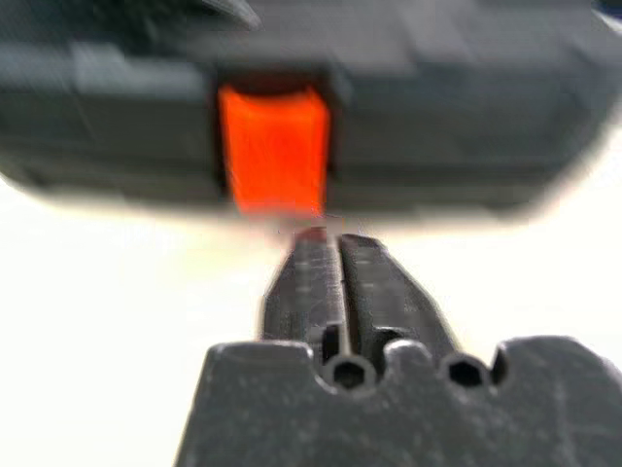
depth diff the spot at (99, 210) - the latch near (272, 146): 0.039 metres
farther object (the spot at (128, 207) | the spot at (205, 426)): The spot at (128, 207)
nearer item, the spot at (318, 273) vs the spot at (507, 103): The spot at (318, 273)
the spot at (277, 93) distance from lens: 0.105 metres
the spot at (242, 142) depth: 0.106 metres
